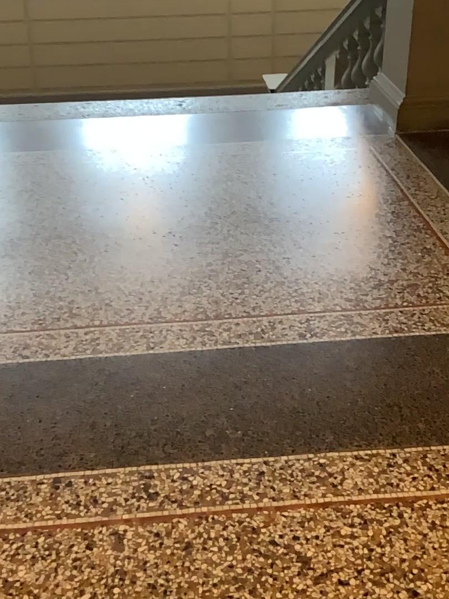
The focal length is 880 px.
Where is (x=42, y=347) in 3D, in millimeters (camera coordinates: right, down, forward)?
(-572, 150, 2770)

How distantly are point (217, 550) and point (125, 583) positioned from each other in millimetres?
220

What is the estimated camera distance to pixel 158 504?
2.14m

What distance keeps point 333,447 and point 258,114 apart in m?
3.02

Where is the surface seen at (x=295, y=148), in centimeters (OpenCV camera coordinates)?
(36, -77, 445)

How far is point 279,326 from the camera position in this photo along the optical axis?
113 inches

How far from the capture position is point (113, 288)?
3.11 m

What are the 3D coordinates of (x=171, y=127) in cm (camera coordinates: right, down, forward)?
(-29, -94, 478)

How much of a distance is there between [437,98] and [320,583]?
3.23 meters

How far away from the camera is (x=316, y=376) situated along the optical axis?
2610mm

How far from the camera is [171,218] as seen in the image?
3.66 m

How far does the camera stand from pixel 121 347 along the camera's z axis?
2767mm

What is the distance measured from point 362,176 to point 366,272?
39.1 inches

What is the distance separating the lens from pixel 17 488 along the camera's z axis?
2182 millimetres

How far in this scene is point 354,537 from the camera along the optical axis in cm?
203

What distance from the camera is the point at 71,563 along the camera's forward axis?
1.97m
